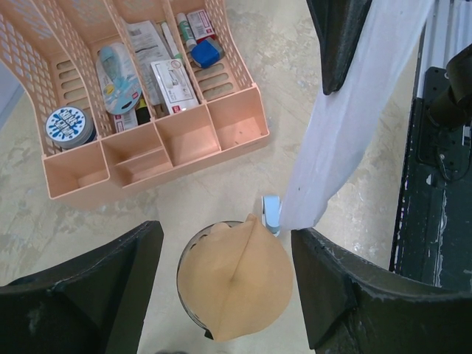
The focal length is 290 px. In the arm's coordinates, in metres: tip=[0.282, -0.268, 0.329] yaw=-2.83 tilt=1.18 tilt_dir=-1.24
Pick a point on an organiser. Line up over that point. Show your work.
Organiser: pixel (60, 40)
Spot straight below the gripper: (234, 254)
Offset right in the image ≈ -0.245 m
Offset up in the image ≈ 0.292 m
Image right, in the arm's axes = (cos(yaw), sin(yaw)) = (cos(-2.83), sin(-2.83)) = (-0.952, -0.307)
Image up, in the arm's axes = (-sin(yaw), cos(yaw)) = (0.307, -0.952)
Move = offset right · image right + offset up · image up = -0.245 · (-0.952, -0.307) + 0.292 · (0.307, -0.952) = (0.323, -0.203) m
Goal = tip + move = (0.282, -0.268) + (0.323, -0.203) = (0.605, -0.471) m
Length of the move = √(0.323² + (-0.203)²) = 0.381 m
Lined up to begin with (within 0.02 m)? 0.381 ≥ 0.02, so no
